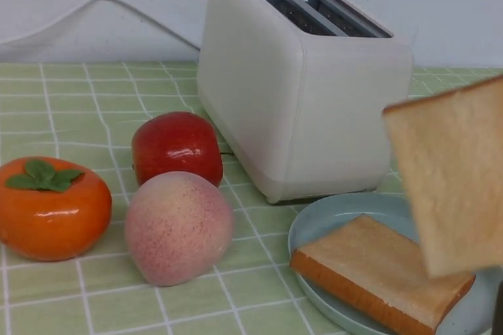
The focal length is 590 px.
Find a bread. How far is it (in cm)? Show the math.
Location: (360, 261)
Edges: (320, 238), (449, 311)
Size in the image = sqrt((449 - 320)^2 + (311 - 238)^2) = 148 px
Actual size: about 11.2 cm
Distance from the camera = focal length * actual size / size in the image = 590 * 11.2 / 148 = 44.6 cm
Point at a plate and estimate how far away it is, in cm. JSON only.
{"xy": [468, 322], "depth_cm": 46.3}
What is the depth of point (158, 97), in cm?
70.8
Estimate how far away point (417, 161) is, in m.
0.391
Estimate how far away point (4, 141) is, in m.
0.563
